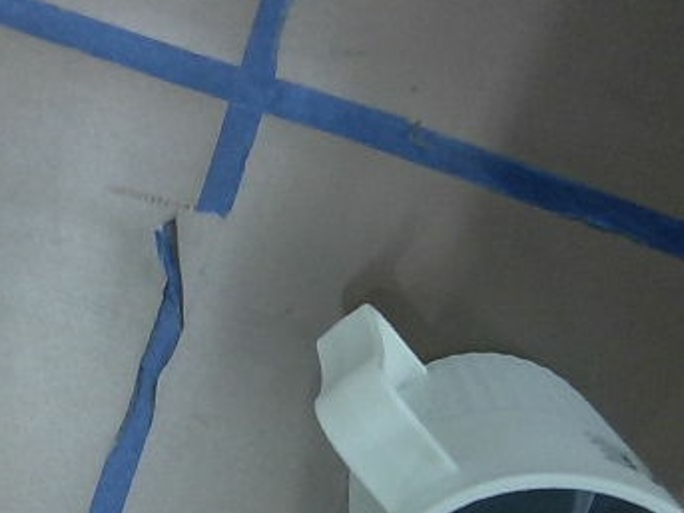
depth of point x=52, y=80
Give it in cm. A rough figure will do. 26
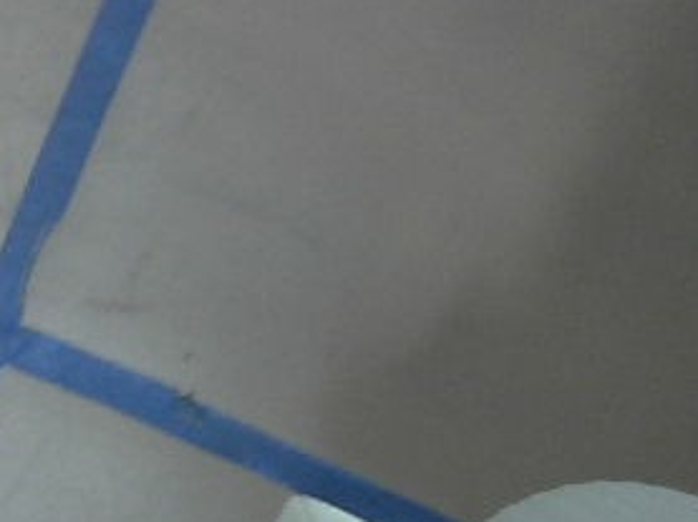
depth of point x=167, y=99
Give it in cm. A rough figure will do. 29
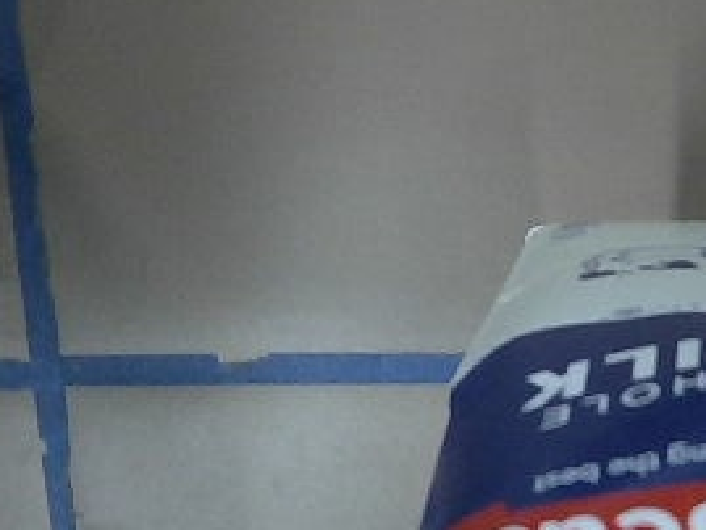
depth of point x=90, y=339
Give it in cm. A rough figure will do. 39
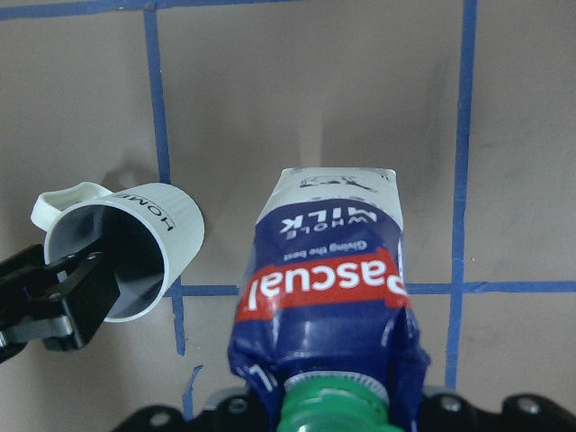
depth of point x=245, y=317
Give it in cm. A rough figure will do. 13
